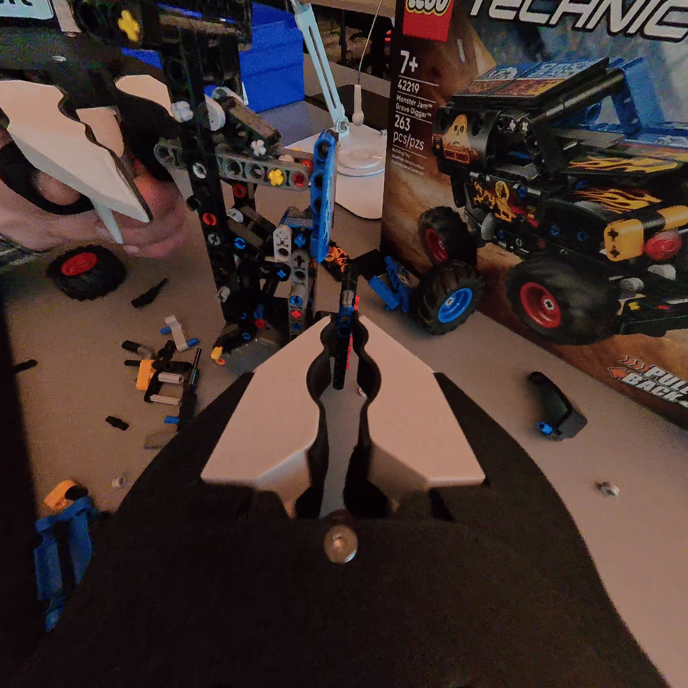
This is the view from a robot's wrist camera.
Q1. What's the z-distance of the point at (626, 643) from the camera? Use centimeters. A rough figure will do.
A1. 4 centimeters

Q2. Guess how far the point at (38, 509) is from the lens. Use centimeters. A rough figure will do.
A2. 18 centimeters

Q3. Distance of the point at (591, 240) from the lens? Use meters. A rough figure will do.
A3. 0.16 meters

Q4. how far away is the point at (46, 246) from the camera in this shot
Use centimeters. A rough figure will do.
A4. 23 centimeters

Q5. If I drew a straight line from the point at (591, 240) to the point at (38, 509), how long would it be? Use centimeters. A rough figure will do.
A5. 36 centimeters

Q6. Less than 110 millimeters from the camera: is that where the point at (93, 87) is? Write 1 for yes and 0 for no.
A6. 0

